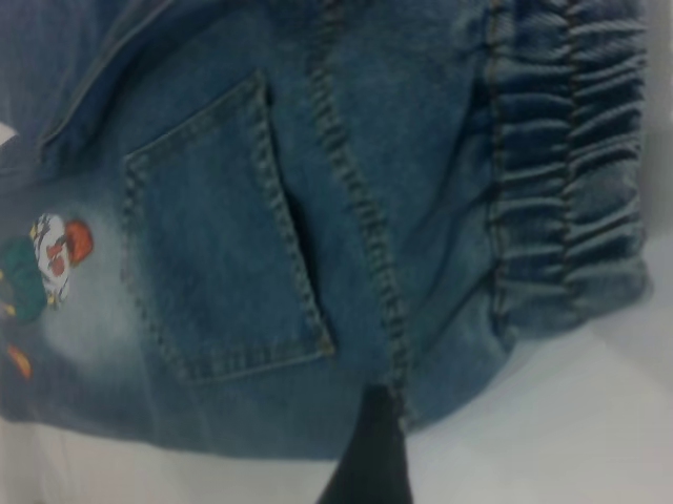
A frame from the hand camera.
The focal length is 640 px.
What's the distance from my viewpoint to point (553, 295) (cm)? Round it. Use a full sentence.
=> In camera coordinates, point (553, 295) has a depth of 17 cm.
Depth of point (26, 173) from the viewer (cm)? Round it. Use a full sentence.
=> Point (26, 173) appears at a camera distance of 39 cm.
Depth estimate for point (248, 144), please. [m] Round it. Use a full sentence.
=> From where the picture was taken, point (248, 144) is about 0.25 m away.
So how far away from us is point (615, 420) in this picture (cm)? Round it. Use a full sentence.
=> The depth of point (615, 420) is 18 cm.
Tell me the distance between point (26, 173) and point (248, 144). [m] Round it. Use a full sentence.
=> A string stretched from point (26, 173) to point (248, 144) would measure 0.20 m.
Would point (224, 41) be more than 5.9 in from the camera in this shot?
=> Yes.
